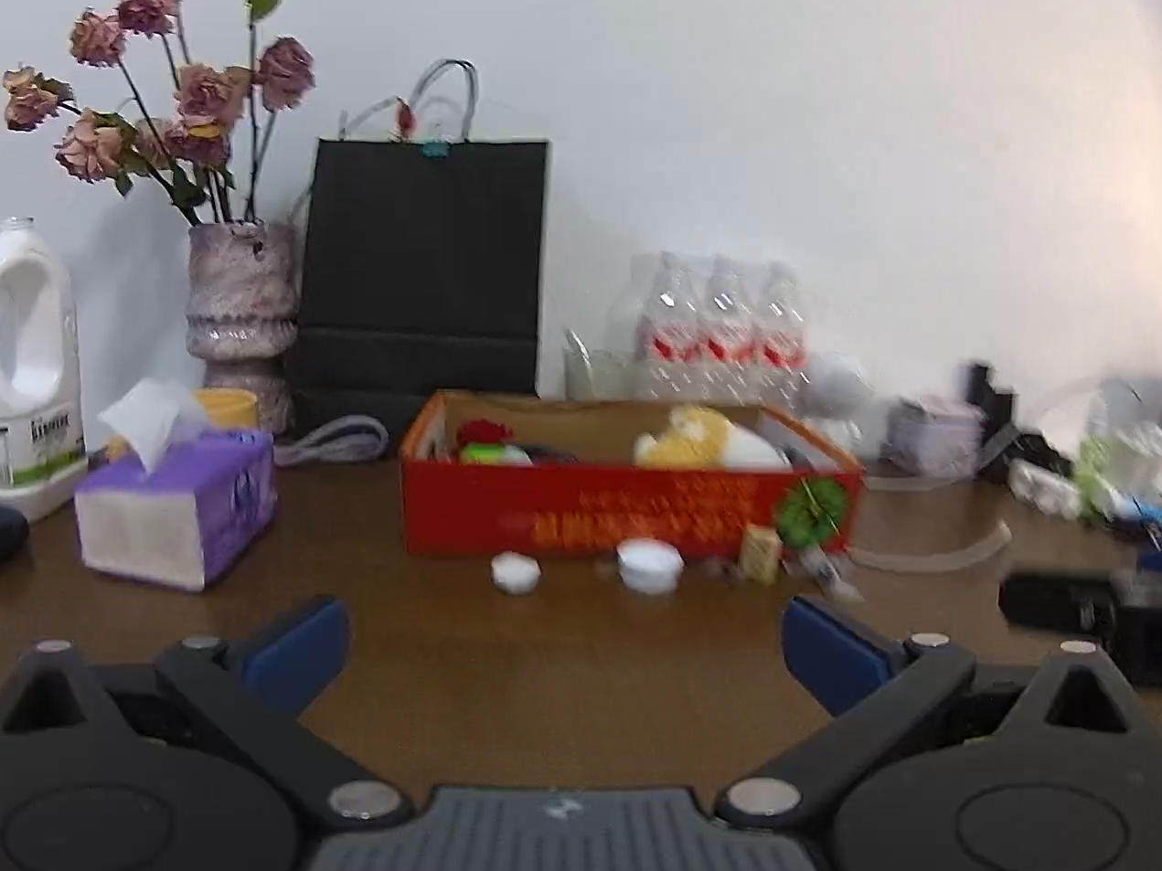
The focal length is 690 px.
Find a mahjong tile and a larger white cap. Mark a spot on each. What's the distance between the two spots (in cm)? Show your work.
Mahjong tile: at (761, 552), depth ≈ 45.4 cm
Larger white cap: at (649, 564), depth ≈ 44.3 cm
Gap across the image ≈ 8.0 cm
Depth gap = 45.4 - 44.3 = 1.1 cm
Distance = √(gap across the image² + depth gap²) = √(8.0² + 1.1²) = 8.1 cm
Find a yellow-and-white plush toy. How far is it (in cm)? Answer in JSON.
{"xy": [702, 439], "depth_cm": 58.0}
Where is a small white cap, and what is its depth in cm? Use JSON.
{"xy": [515, 571], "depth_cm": 42.8}
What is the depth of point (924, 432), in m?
0.749
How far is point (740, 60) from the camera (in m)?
0.719
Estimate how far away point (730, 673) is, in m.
0.346
